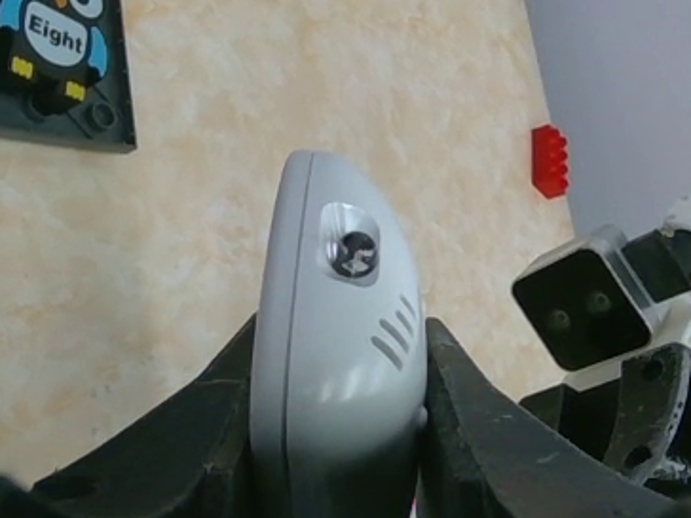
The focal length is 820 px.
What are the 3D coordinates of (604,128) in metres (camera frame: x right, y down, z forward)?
(0.276, -0.140, 0.870)

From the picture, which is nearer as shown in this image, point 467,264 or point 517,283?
point 517,283

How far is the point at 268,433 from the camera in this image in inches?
3.53

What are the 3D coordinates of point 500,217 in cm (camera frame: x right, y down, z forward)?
(13.2, -3.6, 70.3)

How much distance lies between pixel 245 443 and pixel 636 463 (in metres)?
0.165

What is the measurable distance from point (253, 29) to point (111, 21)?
12.2 cm

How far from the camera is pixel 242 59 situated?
1.589 ft

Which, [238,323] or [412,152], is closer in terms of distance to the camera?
[238,323]

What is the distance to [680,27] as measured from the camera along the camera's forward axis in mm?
823

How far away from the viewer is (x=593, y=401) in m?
0.271

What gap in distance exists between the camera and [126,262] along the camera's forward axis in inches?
15.28

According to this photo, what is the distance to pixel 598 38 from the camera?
876 mm

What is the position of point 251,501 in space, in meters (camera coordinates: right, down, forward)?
(-0.011, 0.028, 0.095)

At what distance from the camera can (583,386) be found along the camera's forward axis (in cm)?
28.9

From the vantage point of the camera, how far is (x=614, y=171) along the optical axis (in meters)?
0.863

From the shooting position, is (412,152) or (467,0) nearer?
(412,152)

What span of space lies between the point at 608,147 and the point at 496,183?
0.727 ft

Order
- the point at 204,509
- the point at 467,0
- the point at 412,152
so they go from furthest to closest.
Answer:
1. the point at 467,0
2. the point at 412,152
3. the point at 204,509

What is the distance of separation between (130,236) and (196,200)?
51 mm

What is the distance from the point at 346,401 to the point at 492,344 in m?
0.567

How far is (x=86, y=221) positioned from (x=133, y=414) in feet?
0.298

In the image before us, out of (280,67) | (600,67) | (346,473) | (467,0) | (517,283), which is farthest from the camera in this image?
(600,67)

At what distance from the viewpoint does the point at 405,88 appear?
2.059 ft
